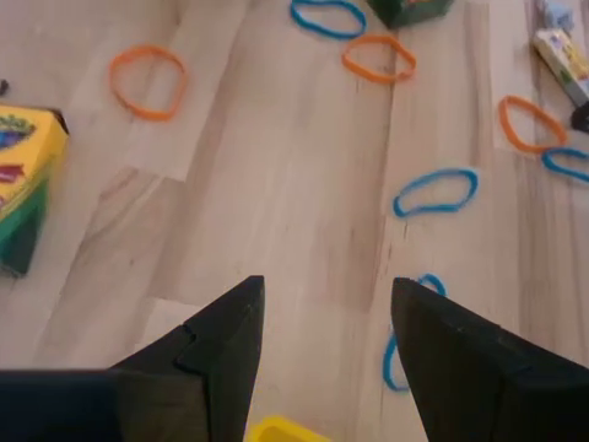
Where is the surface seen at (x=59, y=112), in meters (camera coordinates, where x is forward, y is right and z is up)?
(0.252, -0.149, 0.069)

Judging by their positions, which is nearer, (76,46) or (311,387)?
(311,387)

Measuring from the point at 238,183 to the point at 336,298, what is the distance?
10.3 centimetres

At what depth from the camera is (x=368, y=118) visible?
0.319m

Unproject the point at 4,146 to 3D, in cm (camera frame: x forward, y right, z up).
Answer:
(22.8, -16.6, 4.3)

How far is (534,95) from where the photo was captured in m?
0.368

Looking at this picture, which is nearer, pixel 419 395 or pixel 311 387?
pixel 419 395

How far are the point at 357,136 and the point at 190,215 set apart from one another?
141mm

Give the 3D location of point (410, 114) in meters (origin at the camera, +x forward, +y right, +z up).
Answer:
(0.329, 0.097, 0.088)

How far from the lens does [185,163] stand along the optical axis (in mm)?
274

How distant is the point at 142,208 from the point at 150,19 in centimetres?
16.4

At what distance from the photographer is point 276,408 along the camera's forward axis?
22.7 cm

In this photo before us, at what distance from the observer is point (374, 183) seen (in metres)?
0.297

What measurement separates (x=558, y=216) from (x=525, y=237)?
0.042 meters

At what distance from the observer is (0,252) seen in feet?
0.674

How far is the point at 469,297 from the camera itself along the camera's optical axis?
276 mm

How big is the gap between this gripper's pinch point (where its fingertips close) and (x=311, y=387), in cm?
14.9

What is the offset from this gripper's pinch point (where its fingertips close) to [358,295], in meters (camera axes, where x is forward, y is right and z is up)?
(0.152, 0.031, -0.030)

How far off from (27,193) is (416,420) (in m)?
0.262

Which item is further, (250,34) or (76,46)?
(250,34)

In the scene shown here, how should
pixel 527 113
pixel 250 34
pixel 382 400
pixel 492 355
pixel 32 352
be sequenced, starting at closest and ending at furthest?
1. pixel 492 355
2. pixel 32 352
3. pixel 382 400
4. pixel 250 34
5. pixel 527 113

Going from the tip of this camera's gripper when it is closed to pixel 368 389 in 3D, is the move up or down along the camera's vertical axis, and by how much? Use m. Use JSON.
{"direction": "down", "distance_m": 0.084}

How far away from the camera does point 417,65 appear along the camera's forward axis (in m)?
0.352

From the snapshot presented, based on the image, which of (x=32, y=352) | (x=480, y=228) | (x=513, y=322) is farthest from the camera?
(x=480, y=228)

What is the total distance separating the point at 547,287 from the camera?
0.292 metres

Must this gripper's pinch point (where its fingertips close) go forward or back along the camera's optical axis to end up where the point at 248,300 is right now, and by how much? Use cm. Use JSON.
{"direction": "back", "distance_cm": 2.2}

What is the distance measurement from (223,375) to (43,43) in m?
0.320
